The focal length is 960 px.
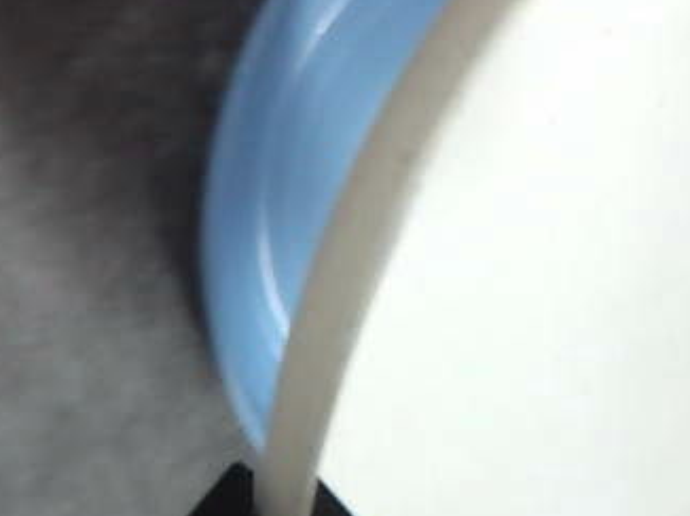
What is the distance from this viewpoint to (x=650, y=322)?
0.158 metres

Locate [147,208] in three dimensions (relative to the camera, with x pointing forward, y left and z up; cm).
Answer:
(23.4, 4.9, 1.2)

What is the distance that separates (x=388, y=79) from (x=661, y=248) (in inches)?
4.81

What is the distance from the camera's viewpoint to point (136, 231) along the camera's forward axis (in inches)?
9.20

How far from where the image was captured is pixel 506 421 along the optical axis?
14.1 cm

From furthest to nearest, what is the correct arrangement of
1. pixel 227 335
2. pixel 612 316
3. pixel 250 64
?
pixel 227 335
pixel 250 64
pixel 612 316

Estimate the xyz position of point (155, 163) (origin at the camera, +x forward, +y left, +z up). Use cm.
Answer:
(23.2, 4.6, 2.3)

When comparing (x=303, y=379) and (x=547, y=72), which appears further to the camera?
(x=547, y=72)

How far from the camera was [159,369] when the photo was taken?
0.247 m

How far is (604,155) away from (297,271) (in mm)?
136

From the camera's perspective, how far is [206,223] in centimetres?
22.1

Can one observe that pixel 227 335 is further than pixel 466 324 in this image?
Yes

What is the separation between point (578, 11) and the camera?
10.9 cm

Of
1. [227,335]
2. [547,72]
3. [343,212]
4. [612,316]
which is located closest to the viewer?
[343,212]

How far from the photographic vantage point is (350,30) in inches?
9.68

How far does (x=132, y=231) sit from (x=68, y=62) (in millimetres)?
44

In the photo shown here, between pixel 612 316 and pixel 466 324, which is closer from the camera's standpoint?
pixel 466 324

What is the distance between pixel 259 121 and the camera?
0.230 meters

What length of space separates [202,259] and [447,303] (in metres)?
0.116

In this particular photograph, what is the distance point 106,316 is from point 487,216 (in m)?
0.140

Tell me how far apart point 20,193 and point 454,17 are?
6.12 inches

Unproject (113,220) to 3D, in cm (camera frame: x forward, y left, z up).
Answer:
(22.9, 5.6, 0.9)

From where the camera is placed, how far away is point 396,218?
0.265 feet
